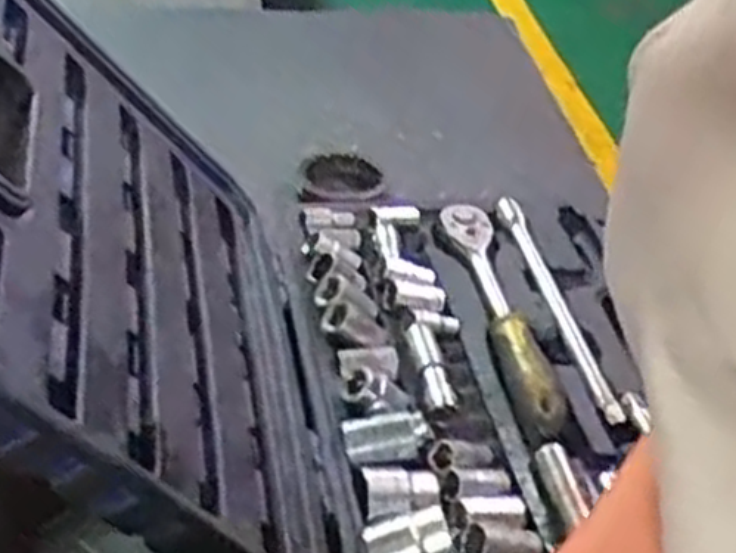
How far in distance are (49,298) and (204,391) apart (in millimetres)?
117

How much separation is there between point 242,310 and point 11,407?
0.286 meters

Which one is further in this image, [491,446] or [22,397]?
[491,446]

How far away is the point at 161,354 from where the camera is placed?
593 mm

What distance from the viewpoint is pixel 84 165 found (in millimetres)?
652

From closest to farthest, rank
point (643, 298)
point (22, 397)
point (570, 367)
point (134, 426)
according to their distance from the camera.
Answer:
point (643, 298), point (22, 397), point (134, 426), point (570, 367)

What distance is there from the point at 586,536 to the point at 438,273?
0.368 meters

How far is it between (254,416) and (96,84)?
0.863 feet

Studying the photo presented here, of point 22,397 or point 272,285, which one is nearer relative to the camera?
point 22,397

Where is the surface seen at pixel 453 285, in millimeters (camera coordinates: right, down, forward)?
(62, 6, 790)

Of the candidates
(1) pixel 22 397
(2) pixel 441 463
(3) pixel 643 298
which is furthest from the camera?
(2) pixel 441 463

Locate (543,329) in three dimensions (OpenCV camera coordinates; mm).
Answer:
(125, 38, 776)

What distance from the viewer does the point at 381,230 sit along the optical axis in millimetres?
833

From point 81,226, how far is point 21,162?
51mm

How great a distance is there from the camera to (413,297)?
0.772 metres

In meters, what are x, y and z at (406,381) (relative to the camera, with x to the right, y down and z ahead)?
(0.025, 0.068, 0.709)

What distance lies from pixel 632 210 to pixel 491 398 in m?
0.459

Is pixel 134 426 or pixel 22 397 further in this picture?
pixel 134 426

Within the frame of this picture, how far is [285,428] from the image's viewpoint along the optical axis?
651 mm

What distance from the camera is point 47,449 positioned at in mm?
465

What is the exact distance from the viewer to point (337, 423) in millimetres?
673

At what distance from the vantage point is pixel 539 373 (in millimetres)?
704

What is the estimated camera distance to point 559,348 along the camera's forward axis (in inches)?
30.09
